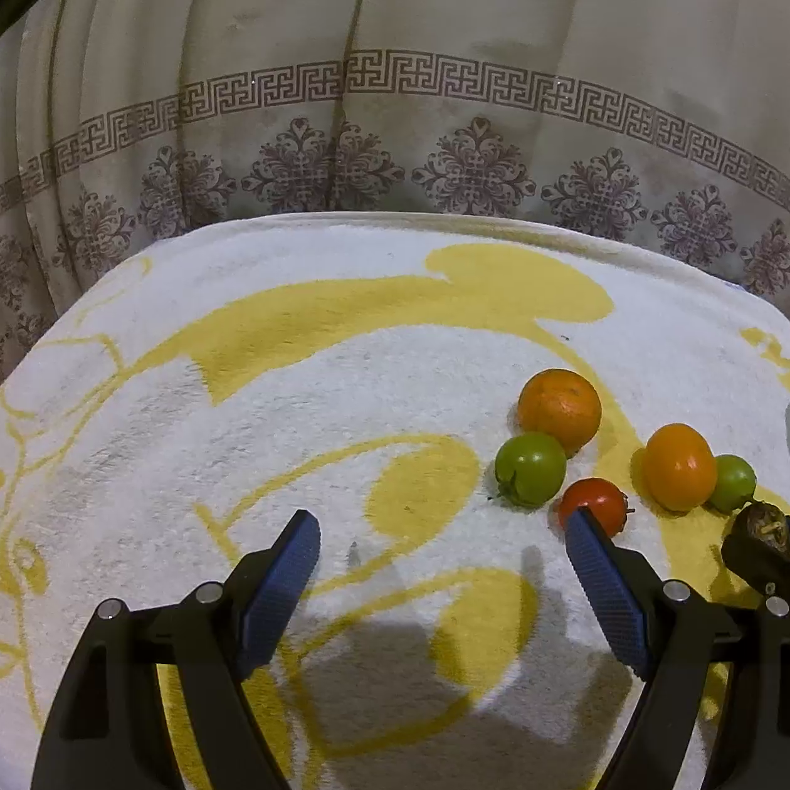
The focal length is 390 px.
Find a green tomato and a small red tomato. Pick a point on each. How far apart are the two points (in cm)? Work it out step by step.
Green tomato: pixel (531, 459), depth ≈ 14.3 cm
Small red tomato: pixel (608, 505), depth ≈ 13.4 cm
Difference in the image plane ≈ 3.4 cm
Depth difference = 14.3 - 13.4 = 0.9 cm
Distance = sqrt(difference in the image plane^2 + depth difference^2) = sqrt(3.4^2 + 0.9^2) = 3.5 cm
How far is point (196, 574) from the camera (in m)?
0.114
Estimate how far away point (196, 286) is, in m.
0.236
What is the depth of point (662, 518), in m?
0.153
